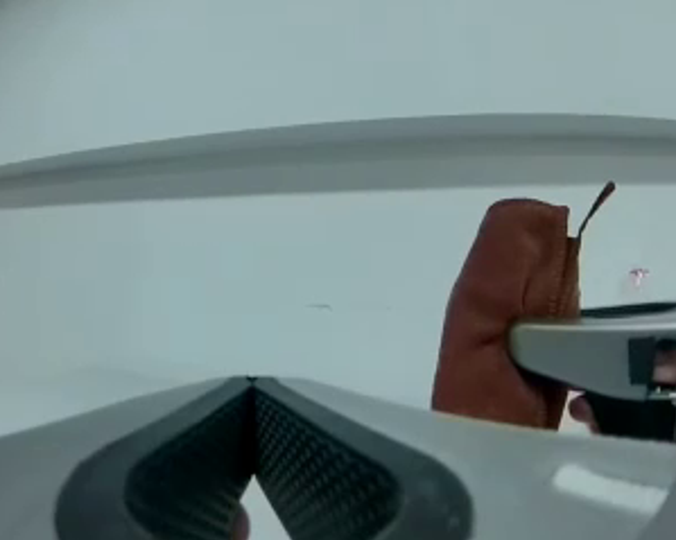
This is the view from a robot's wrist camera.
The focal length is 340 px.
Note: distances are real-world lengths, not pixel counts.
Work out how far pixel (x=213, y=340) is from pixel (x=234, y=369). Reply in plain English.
Between pixel (x=213, y=340) and pixel (x=234, y=369), the distance is 10.4 cm.
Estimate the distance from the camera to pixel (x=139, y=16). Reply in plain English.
In this image, the depth of pixel (x=139, y=16) is roughly 87.7 cm.
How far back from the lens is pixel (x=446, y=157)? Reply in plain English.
Pixel (x=446, y=157) sits 95.7 cm from the camera.
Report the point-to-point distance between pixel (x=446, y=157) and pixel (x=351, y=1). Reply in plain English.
The distance separating pixel (x=446, y=157) and pixel (x=351, y=1) is roughly 55.2 cm.
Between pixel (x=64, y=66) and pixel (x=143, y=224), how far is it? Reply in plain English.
Pixel (x=64, y=66) lies at a distance from pixel (x=143, y=224) of about 76.1 cm.
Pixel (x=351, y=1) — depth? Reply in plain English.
Pixel (x=351, y=1) lies at roughly 85.2 cm from the camera.
